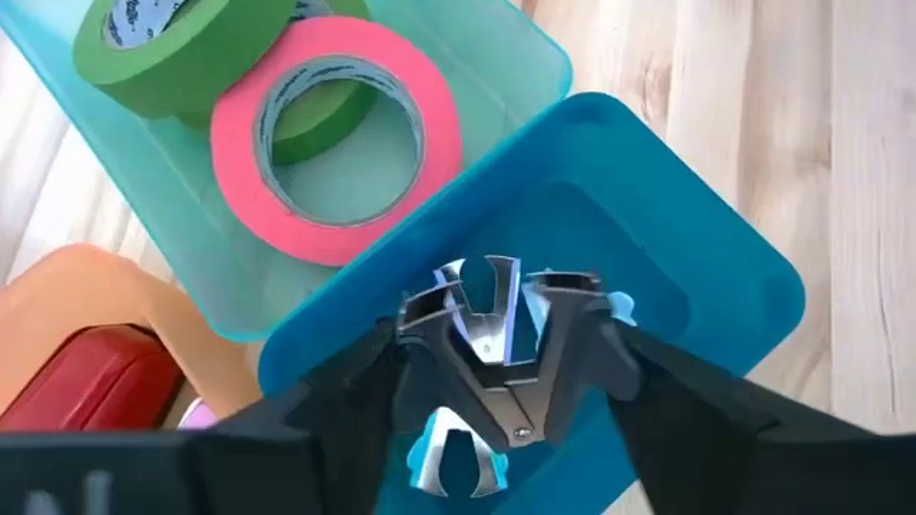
In a Cartesian frame with y pointing up over the image, would subtracting the y of the pink tape roll at pixel (337,136) from the y of the green tape roll at pixel (158,42) give a positive or negative number?
Positive.
Sorting the green tape roll at pixel (158,42) and the pink tape roll at pixel (337,136) by pixel row counted from the top, smallest first, which ends up first in the list: the green tape roll at pixel (158,42) or the pink tape roll at pixel (337,136)?
The green tape roll.
If a perception system reported the green tape roll at pixel (158,42)'s side relative to the gripper in the camera view without error, which side would it report, left or right?
Left.
To list the pink tape roll at pixel (337,136) after the green tape roll at pixel (158,42) when naming things across the image from one edge to the other, which edge, left or right, do you begin at?
Left.
